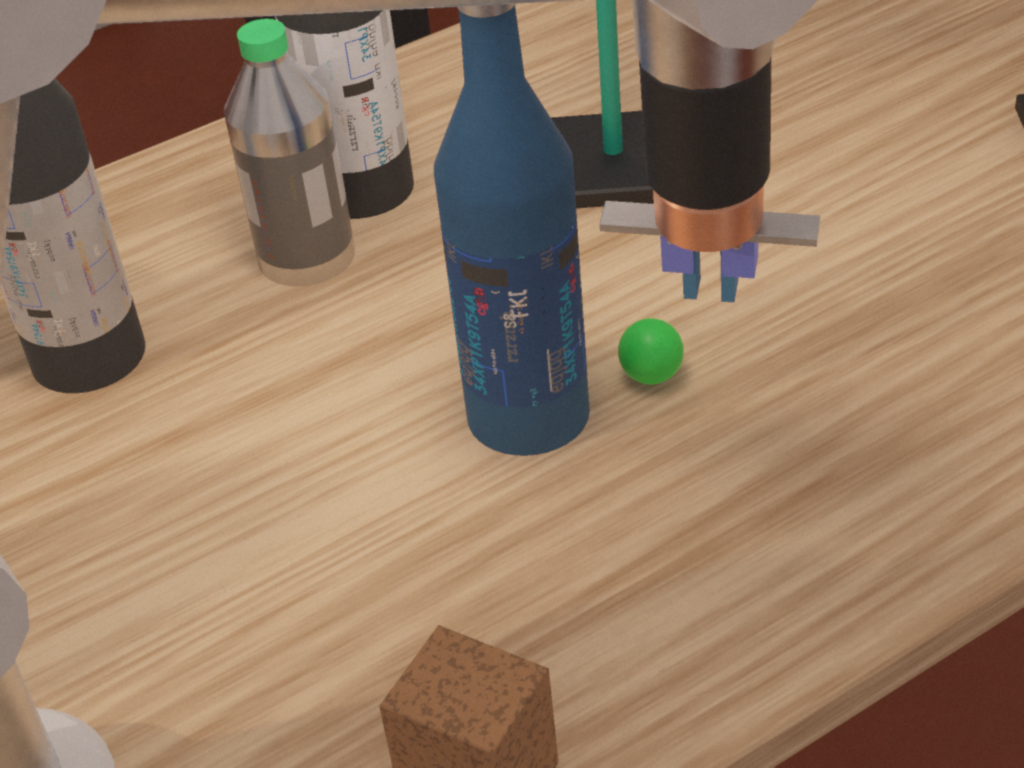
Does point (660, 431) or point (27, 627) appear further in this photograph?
point (660, 431)

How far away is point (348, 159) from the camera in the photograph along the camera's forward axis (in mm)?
1171

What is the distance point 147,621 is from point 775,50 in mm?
686

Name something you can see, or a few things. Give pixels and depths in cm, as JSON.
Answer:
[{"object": "bottle", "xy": [287, 162], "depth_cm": 108.5}]

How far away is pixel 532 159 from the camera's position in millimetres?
886

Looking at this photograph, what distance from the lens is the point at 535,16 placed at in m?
1.39

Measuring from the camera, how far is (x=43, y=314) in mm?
1045

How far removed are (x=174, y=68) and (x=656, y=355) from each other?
7.761 ft

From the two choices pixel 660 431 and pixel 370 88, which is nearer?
pixel 660 431

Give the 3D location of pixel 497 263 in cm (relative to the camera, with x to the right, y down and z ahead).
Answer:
(-0.8, -6.5, 91.6)

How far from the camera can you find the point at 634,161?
1.20 metres

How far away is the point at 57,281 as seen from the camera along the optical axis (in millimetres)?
1029

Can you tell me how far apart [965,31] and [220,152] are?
58.6 cm

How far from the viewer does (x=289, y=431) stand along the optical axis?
1.05 m

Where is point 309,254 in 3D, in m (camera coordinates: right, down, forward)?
(-0.136, -0.087, 1.135)

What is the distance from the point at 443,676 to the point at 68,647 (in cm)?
25.0

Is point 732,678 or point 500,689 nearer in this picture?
point 500,689

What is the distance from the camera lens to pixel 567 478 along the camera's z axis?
3.270 ft
